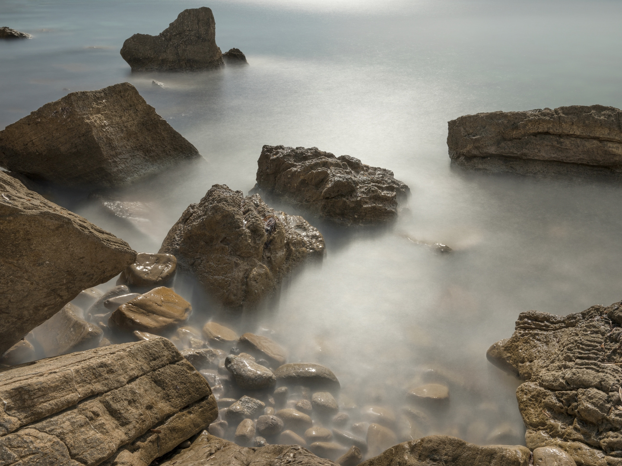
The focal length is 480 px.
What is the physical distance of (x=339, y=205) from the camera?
5.52m

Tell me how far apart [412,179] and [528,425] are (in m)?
4.44

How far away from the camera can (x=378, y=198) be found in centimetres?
563

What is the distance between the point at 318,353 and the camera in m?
3.77

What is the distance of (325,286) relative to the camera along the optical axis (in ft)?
15.1

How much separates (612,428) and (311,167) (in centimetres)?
391

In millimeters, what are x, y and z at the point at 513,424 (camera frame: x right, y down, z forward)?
(1353, 1285, 3248)

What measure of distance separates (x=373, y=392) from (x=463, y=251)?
2308mm

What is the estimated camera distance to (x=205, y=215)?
425cm

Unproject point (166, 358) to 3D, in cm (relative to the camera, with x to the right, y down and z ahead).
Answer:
(-78, 68, 258)

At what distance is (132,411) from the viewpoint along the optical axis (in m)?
2.29

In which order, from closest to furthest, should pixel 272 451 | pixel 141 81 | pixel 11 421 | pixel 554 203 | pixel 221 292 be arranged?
pixel 11 421 < pixel 272 451 < pixel 221 292 < pixel 554 203 < pixel 141 81

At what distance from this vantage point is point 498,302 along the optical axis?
14.6 ft

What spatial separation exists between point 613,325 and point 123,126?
5.49 meters

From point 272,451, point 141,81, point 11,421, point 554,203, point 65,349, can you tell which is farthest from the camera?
point 141,81

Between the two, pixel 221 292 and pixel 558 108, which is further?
pixel 558 108

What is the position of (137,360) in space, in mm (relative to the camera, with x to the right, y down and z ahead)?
(-896, 661, 2457)

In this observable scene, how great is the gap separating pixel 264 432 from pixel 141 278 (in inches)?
70.6

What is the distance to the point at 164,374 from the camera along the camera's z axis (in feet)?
8.33

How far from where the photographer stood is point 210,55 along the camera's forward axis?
505 inches

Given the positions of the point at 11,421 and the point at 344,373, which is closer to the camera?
the point at 11,421

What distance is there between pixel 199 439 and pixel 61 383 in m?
0.85

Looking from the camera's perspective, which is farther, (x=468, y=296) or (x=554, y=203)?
(x=554, y=203)
